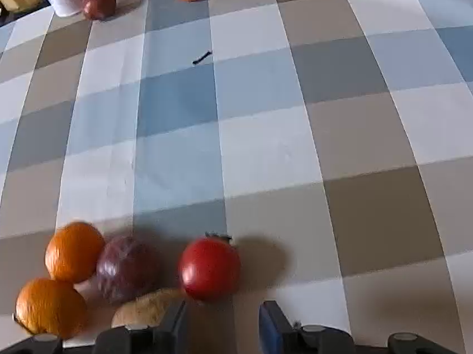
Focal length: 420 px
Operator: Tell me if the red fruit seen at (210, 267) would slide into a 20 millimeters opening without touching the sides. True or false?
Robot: false
